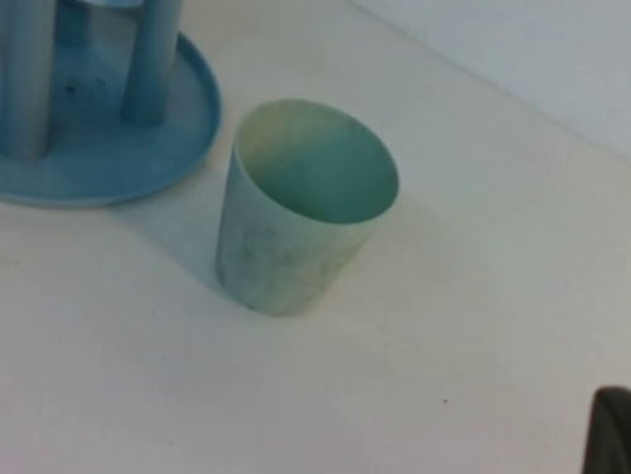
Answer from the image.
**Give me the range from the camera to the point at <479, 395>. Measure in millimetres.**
Approximately 399 mm.

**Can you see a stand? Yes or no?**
Yes.

